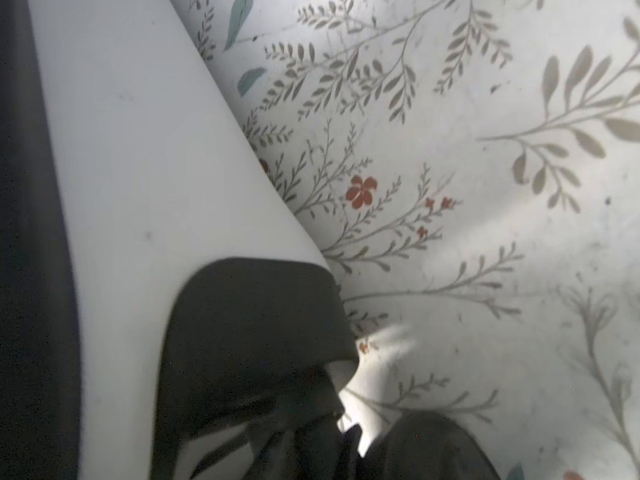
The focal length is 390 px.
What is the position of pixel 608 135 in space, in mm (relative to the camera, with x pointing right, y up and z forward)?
(85, 29, 103)

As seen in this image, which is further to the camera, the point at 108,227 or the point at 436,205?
the point at 436,205

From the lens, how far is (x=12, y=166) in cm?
8.3

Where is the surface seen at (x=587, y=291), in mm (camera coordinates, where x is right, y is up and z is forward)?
(79, -14, 104)

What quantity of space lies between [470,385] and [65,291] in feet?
0.373

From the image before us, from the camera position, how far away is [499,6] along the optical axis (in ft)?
0.418

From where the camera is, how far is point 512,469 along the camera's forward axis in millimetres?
114

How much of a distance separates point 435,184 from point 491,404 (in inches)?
2.89

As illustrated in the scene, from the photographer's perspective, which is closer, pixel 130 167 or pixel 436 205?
pixel 130 167

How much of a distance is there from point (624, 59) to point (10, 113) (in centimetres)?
15.5

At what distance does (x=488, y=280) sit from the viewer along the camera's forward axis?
0.124 meters

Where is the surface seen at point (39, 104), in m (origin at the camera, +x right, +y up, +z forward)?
(-0.062, 0.028, 0.095)

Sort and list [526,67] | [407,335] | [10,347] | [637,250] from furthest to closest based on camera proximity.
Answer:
[407,335] > [526,67] > [637,250] > [10,347]

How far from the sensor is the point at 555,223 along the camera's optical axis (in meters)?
0.111

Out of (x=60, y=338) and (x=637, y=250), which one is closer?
(x=60, y=338)

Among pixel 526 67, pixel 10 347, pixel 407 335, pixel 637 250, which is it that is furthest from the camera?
pixel 407 335

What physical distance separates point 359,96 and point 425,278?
3.11 inches

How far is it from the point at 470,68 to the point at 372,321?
9.7cm

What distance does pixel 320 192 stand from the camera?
0.576 ft

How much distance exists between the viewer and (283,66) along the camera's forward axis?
0.649ft

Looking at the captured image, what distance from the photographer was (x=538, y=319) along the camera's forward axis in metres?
0.112

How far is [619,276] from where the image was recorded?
99 millimetres

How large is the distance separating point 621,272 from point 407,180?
76 mm
